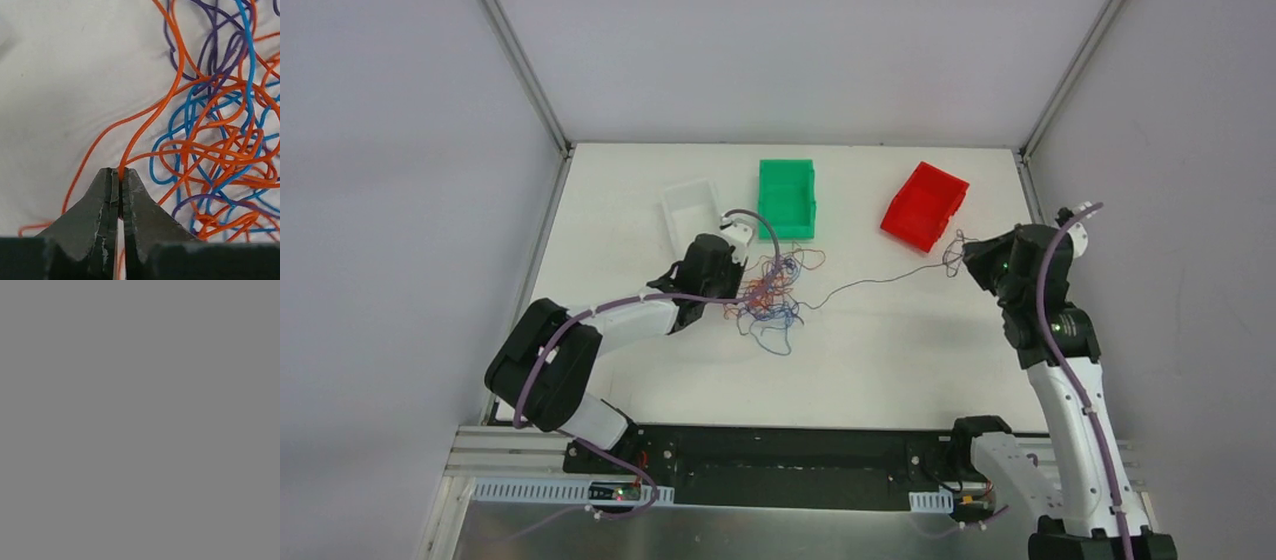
Pick the nearer of the spot at <144, 205> and the spot at <119, 117>.
spot at <144, 205>

Which one is less deep in the scene, the spot at <80, 220> or the spot at <205, 189>?
spot at <80, 220>

What is the distance between the camera and the spot at <240, 152>? (Unit: centimeters) Leave out the unit.
19.0

Can you measure the spot at <144, 205> to the spot at <119, 117>? (Unit: centimeters) Leave out the unit.
9.7

Estimate depth: the spot at <200, 38>. (Unit: centimeters) Leave out the unit.
19.5

